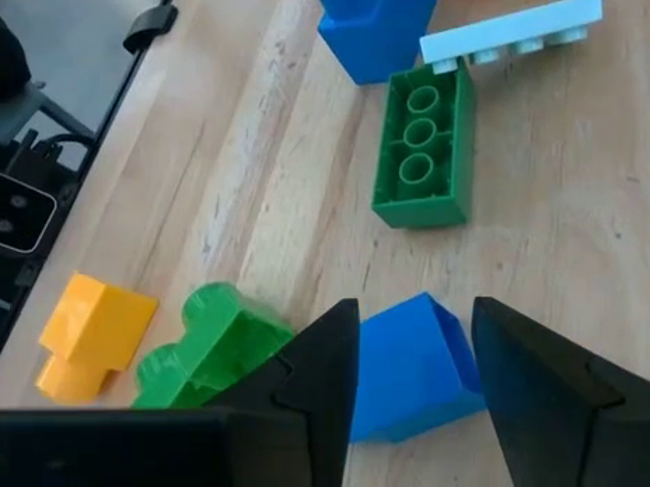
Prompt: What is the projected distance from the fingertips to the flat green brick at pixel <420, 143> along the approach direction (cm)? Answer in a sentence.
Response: In the gripper's forward direction, the gap from the tips to the flat green brick at pixel <420, 143> measures 8.7 cm.

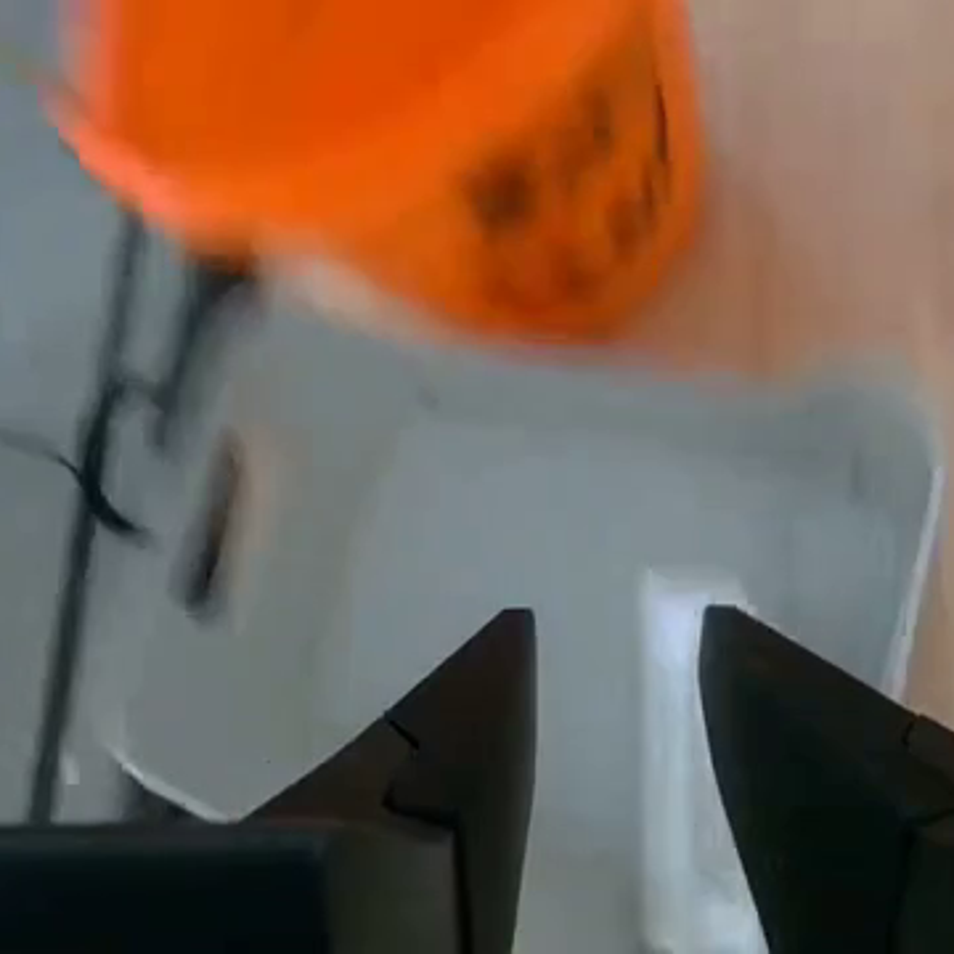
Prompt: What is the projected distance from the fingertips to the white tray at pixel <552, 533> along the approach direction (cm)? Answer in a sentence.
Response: In the gripper's forward direction, the gap from the tips to the white tray at pixel <552, 533> measures 15.2 cm.

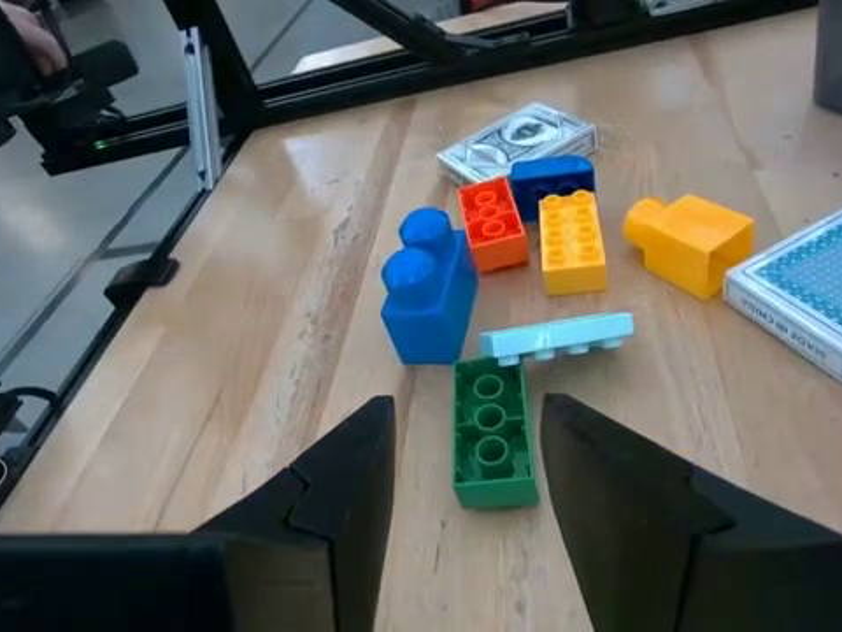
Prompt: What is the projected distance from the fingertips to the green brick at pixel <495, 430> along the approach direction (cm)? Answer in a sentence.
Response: In the gripper's forward direction, the gap from the tips to the green brick at pixel <495, 430> measures 10.5 cm.

